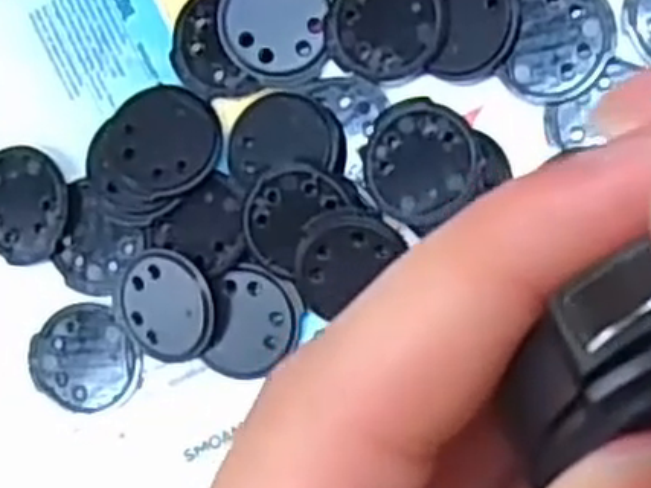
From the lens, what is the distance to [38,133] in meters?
0.291

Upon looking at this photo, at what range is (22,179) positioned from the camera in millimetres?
287

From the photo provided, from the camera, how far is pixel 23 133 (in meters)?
0.293

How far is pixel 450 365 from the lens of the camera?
7.8 centimetres

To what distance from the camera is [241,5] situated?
0.272 meters

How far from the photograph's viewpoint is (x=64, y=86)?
28.9 cm

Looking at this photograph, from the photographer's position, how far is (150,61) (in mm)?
281

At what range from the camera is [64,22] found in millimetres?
290

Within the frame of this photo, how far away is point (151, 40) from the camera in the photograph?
0.922 ft
